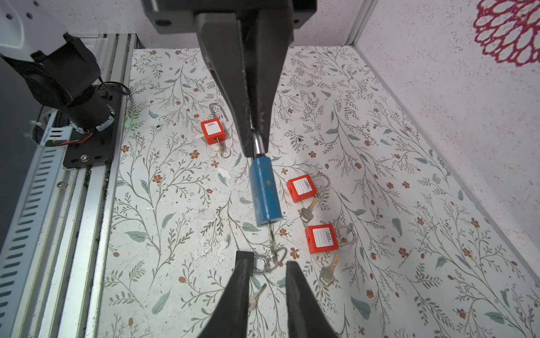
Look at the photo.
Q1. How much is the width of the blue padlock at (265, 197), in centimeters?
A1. 1.4 cm

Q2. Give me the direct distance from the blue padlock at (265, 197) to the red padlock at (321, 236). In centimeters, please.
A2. 24.8 cm

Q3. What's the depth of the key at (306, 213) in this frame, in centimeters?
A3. 34.8 cm

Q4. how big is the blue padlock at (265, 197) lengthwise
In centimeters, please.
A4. 5.2 cm

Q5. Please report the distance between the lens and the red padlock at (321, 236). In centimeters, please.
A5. 31.4 cm

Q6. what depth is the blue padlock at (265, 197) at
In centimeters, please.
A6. 10.4 cm

